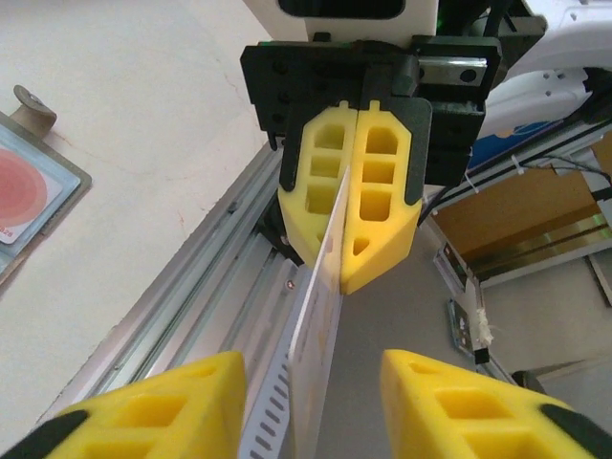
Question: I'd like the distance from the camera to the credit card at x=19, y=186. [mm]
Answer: 230

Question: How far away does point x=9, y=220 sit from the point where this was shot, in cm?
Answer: 21.8

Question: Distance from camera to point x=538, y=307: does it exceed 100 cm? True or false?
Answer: True

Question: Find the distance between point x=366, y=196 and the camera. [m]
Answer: 0.129

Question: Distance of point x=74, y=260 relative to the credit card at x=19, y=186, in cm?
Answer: 5.5

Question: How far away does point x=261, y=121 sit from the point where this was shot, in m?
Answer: 0.175

